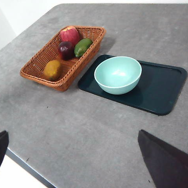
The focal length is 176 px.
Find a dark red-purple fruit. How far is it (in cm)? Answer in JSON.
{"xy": [65, 49], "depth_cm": 59.5}
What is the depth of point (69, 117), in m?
0.48
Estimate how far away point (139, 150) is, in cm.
37.1
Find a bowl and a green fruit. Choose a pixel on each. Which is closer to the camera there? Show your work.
Bowl: pixel (117, 75), depth ≈ 50.8 cm
Green fruit: pixel (82, 46), depth ≈ 57.9 cm
Comparison: 50.8 < 57.9
Closer: bowl
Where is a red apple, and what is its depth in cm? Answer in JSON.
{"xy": [70, 35], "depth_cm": 62.8}
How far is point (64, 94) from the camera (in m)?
0.54
